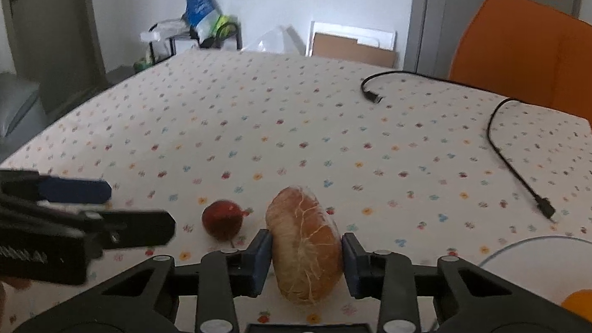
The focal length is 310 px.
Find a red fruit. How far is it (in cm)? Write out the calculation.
Location: (224, 218)
Endpoints: (209, 205), (237, 233)
Span in the image = sqrt((237 - 209)^2 + (233 - 205)^2) = 40 px
Physical span: about 2.5 cm
Distance from the camera = focal length * physical span / span in the image = 310 * 2.5 / 40 = 19.4 cm
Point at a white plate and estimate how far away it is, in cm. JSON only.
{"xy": [554, 267], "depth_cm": 13.6}
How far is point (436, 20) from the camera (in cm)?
138.0
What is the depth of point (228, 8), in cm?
177.1
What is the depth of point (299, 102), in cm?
35.2
